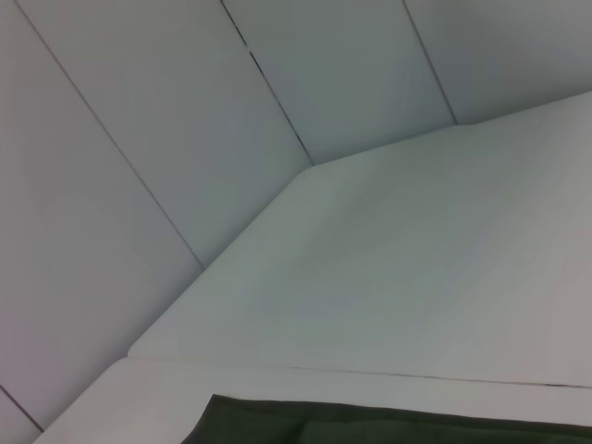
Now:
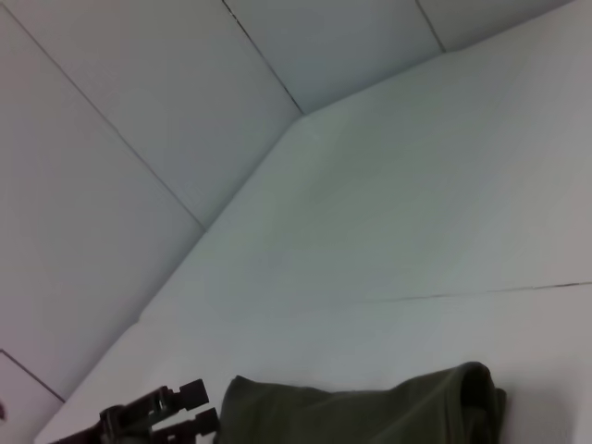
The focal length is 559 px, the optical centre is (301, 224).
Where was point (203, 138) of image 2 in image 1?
[213, 177]
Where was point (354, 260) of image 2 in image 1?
[351, 325]
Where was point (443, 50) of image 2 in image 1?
[455, 122]
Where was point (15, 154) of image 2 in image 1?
[26, 178]
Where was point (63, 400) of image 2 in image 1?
[41, 430]
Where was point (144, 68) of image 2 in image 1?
[163, 106]
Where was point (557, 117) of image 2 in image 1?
[562, 208]
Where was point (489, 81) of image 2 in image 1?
[498, 160]
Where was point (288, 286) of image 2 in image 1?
[281, 341]
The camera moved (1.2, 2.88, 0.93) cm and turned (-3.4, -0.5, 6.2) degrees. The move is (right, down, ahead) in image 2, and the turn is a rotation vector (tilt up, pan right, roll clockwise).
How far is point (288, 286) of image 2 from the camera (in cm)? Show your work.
In image 1: (281, 341)
Lens distortion: small
With the camera's turn undone = (281, 341) rotated by (3.4, 0.5, -6.2) degrees = (297, 308)
Shift in y = 308 - 286 = 22 px
Pixels from centre = 308 - 224 = 84 px
Depth = (focal length * move down - pixels from centre * move ahead) / shift = (559 * 2.88 - 84 * 0.93) / 22 = (1609.92 - 78.12) / 22 = 1531.8 / 22 = 69.6 cm
